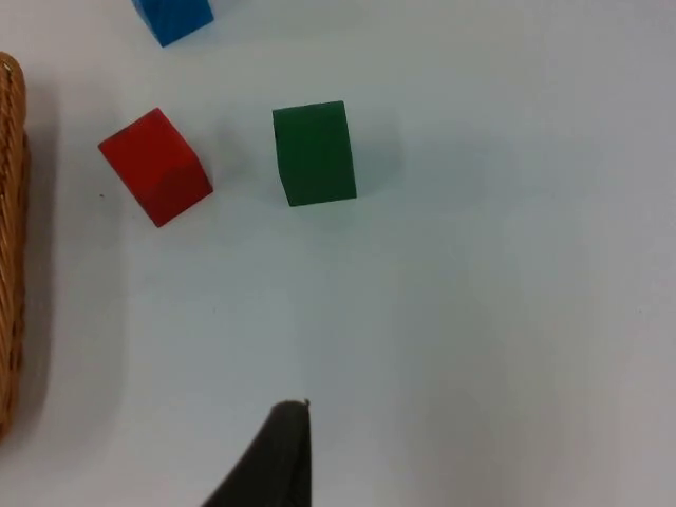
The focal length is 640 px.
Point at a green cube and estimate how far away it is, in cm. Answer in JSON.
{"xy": [313, 150], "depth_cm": 41.7}
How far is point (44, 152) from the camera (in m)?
0.496
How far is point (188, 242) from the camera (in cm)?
45.8
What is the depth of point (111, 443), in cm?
40.9
